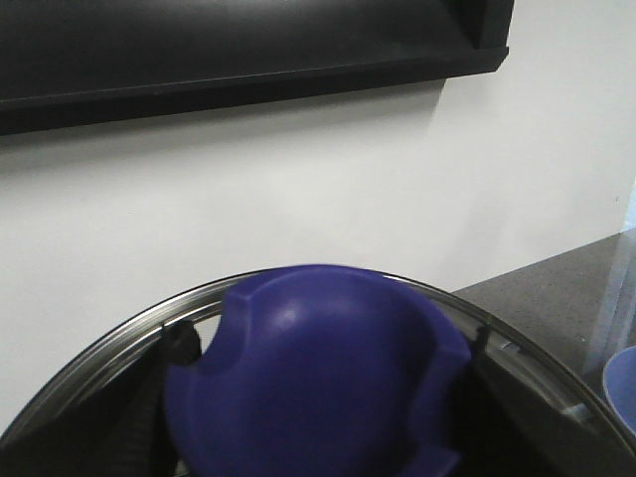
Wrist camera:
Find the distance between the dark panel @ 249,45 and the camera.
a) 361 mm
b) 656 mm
a)

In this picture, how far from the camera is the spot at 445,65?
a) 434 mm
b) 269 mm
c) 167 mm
a)

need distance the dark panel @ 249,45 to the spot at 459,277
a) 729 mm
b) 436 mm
b)

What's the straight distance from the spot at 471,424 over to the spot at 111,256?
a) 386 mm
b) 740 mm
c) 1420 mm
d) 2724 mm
a)

